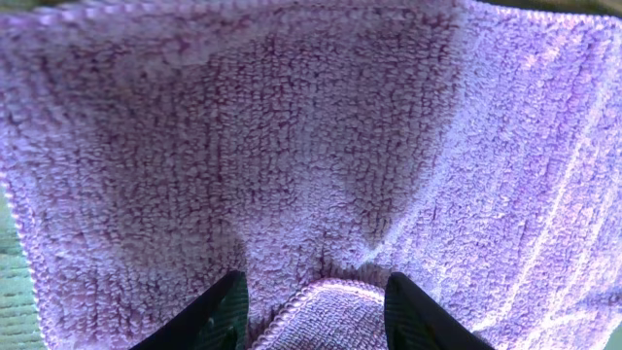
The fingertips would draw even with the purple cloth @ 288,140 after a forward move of 1.8 cm.
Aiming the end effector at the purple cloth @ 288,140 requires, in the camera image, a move up.
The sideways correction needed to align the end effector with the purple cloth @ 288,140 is 0.7 cm left.
